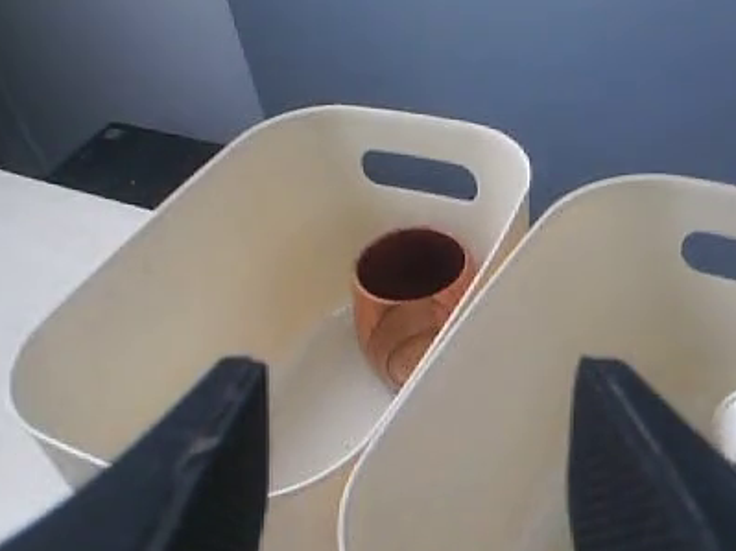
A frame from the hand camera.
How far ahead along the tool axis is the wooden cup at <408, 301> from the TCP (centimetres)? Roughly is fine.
Around 32 cm
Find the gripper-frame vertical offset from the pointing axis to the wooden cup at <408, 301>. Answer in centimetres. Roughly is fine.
Down: 15 cm
